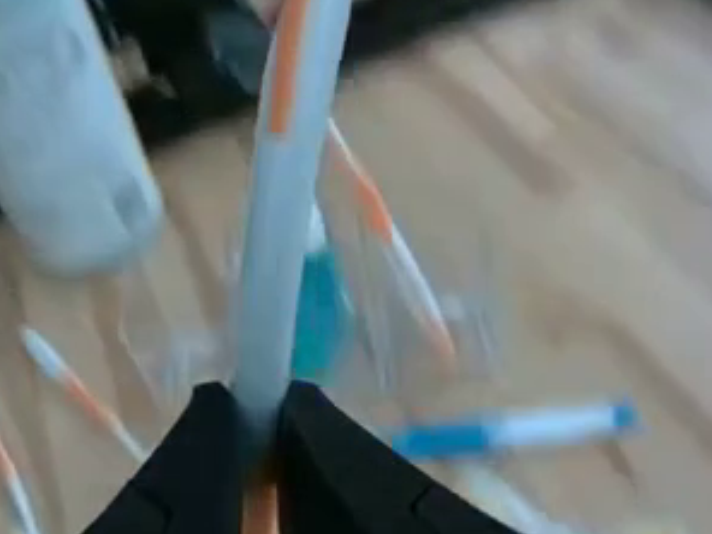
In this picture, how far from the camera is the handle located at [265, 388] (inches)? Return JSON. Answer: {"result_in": 3.9}
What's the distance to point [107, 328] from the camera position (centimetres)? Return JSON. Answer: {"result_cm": 47.7}
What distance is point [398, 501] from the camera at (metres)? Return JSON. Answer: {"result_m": 0.075}
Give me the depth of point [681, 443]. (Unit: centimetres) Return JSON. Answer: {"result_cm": 38.9}
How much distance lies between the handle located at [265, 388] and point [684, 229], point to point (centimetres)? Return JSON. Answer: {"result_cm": 42.4}
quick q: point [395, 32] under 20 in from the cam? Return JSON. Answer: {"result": false}
